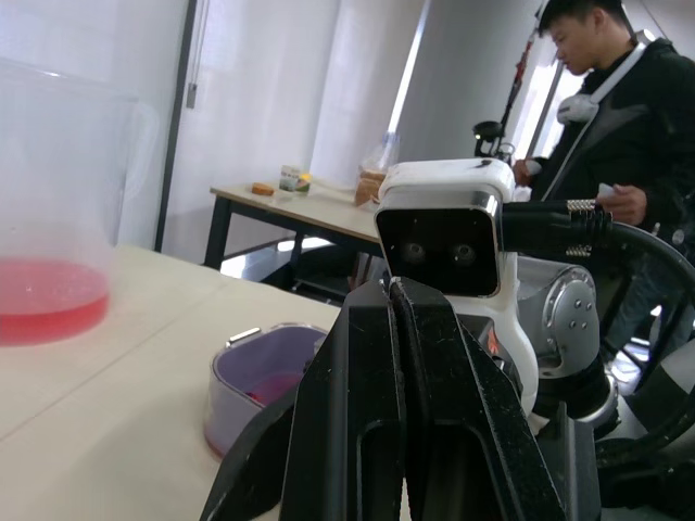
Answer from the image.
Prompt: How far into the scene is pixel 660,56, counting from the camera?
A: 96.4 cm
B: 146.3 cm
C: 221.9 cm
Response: A

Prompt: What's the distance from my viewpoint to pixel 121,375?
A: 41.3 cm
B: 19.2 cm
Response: A

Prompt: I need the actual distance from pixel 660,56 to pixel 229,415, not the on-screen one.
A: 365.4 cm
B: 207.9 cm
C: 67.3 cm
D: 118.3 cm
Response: D

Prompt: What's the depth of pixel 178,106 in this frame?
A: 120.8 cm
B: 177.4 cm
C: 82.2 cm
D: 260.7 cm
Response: A

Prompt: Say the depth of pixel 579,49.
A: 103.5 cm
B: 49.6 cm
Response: A

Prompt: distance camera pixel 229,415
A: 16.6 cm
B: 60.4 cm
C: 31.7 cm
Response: C

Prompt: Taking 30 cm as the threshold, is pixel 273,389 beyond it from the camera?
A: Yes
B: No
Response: A

